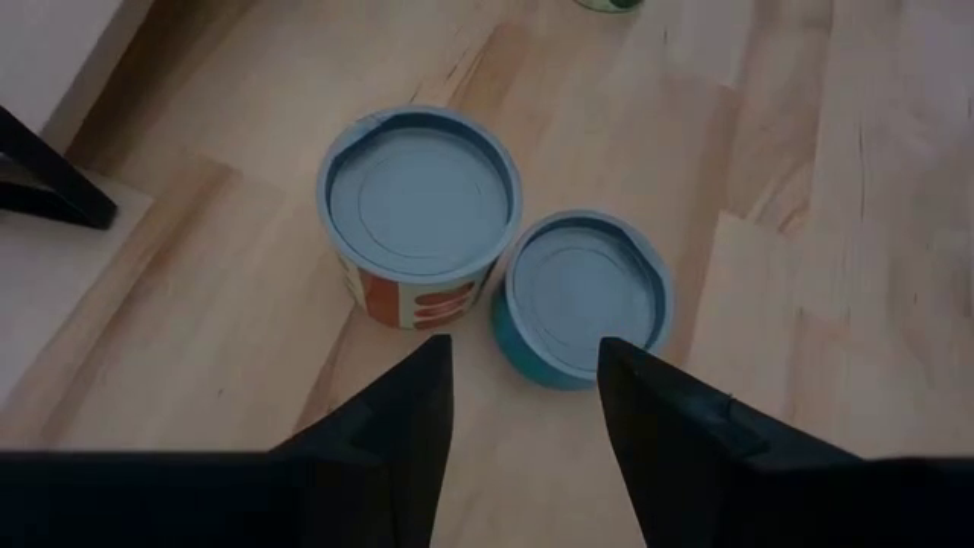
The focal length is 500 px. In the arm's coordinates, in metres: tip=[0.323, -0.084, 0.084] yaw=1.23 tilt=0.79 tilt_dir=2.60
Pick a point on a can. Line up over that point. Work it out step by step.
Can: at (417, 175)
Spot straight below the gripper: (473, 422)
Error right in the picture ~ -0.028 m
Error up in the picture ~ 0.074 m
Picture right, in the arm's axes = (cos(yaw), sin(yaw)) = (cos(1.23), sin(1.23)) = (0.334, 0.942)
Picture up, in the arm's axes = (-sin(yaw), cos(yaw)) = (-0.942, 0.334)
Move = error right * picture right + error up * picture up = -0.028 * (0.334, 0.942) + 0.074 * (-0.942, 0.334) = (-0.079, -0.002) m
Goal = tip + move = (0.323, -0.084) + (-0.079, -0.002) = (0.244, -0.086) m
Length of the move = sqrt((-0.079)**2 + (-0.002)**2) = 0.079 m
Lined up already (within 0.02 m)? 0.079 >= 0.02, so no
